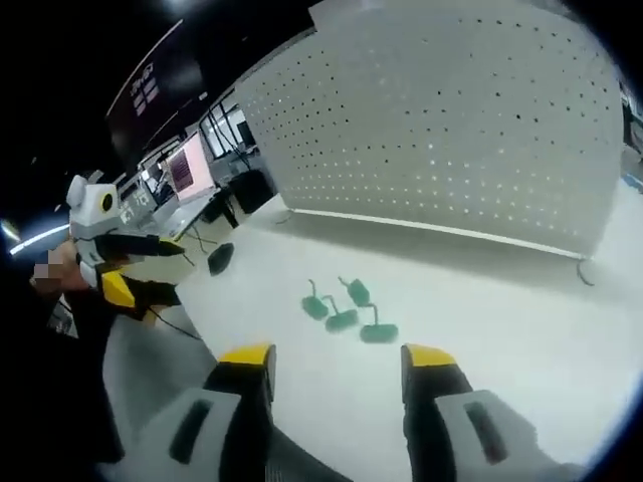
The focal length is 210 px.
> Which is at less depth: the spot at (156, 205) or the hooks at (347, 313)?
The hooks at (347, 313) is nearer the lens.
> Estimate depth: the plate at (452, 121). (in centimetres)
Maybe 20.9 cm.
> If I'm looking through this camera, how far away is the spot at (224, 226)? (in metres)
Roughly 2.956 m from the viewpoint.
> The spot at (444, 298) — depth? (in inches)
Its depth is about 9.7 in.
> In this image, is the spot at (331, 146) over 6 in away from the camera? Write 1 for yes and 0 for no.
1
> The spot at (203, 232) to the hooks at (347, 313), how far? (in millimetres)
About 3626 mm apart.
